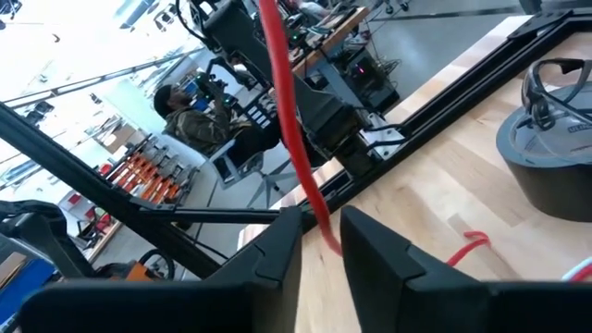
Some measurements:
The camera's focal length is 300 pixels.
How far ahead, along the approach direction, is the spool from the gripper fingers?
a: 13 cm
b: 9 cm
a: 13 cm
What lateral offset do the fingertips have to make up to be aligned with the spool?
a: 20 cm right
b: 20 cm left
a: 20 cm right
